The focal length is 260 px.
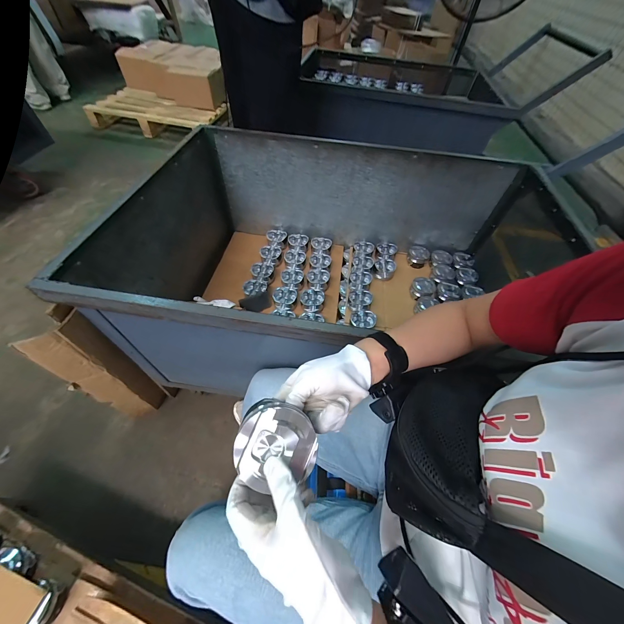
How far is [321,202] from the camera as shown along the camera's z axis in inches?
38.41

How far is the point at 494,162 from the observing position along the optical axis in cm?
81.0

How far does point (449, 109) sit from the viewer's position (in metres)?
1.250

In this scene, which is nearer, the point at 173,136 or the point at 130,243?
the point at 130,243

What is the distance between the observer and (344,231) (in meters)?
1.084

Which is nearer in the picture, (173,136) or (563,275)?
(563,275)

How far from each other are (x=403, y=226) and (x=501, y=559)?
1011 mm

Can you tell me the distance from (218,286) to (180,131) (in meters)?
1.760

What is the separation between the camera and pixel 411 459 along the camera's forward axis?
246mm

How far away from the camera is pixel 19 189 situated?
4.869 ft

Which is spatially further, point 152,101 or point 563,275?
point 152,101

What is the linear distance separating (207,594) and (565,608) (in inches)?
17.08

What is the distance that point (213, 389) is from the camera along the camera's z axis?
0.805 meters

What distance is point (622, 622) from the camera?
12.5cm

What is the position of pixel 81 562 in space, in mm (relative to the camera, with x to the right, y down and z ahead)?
(-527, 572, 600)

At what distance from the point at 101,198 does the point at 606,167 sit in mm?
3484

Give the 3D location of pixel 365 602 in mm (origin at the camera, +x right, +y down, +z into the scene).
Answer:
(42, 230, 208)

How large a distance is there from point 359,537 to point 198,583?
23.8 centimetres

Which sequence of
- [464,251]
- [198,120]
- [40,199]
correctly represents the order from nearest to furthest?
[464,251] < [40,199] < [198,120]

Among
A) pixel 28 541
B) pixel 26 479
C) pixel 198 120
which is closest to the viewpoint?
pixel 28 541

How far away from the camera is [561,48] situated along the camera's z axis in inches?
68.53

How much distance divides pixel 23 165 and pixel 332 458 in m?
2.292

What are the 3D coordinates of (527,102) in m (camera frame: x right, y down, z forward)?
(1.040, -1.013, 1.267)
